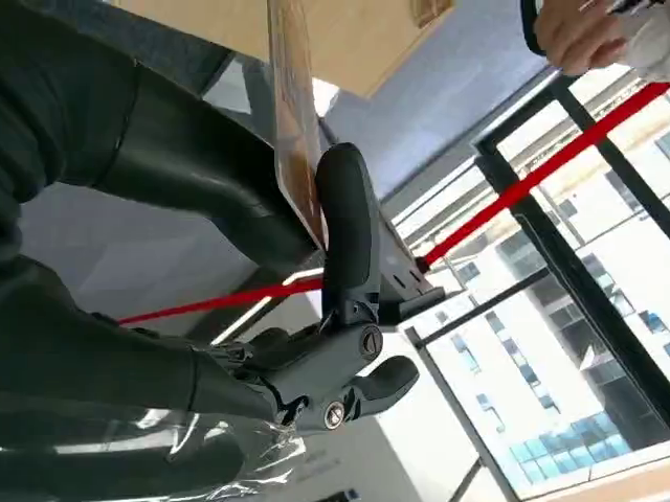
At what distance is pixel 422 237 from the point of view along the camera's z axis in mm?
4396

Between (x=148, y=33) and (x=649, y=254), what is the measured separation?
310.5 centimetres

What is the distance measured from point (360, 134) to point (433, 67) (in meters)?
0.51

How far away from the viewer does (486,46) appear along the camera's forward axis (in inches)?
91.37

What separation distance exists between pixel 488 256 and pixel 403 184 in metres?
0.88

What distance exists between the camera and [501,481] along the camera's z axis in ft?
11.51

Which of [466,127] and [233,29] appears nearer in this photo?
[233,29]

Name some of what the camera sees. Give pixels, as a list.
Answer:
- thin tan card (294, 116)

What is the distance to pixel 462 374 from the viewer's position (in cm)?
371.2

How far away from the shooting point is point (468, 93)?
8.865 feet

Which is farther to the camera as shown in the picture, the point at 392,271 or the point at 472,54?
the point at 472,54

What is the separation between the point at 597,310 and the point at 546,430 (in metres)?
1.03

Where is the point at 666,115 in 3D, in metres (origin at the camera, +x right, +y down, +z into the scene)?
(2.185, -0.895, 2.948)

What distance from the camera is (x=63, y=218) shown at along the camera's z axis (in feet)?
5.91

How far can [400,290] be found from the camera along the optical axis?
1.24 metres

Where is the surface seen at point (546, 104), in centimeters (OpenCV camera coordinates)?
(146.5, -101.7, 310.9)

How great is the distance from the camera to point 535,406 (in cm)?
336.0

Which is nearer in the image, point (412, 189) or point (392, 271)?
point (392, 271)
